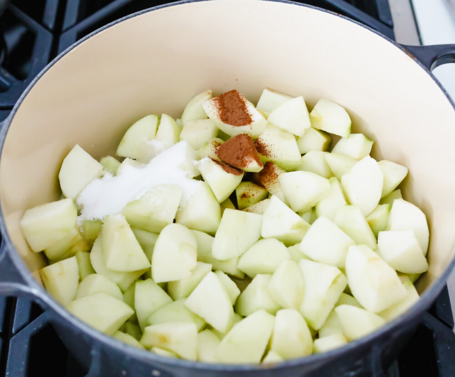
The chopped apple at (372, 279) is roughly 1.0 in across.
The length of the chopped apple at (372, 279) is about 1.5 in.
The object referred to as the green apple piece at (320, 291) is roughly 1.4 in long.
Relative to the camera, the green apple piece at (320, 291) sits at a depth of 14.0 in.
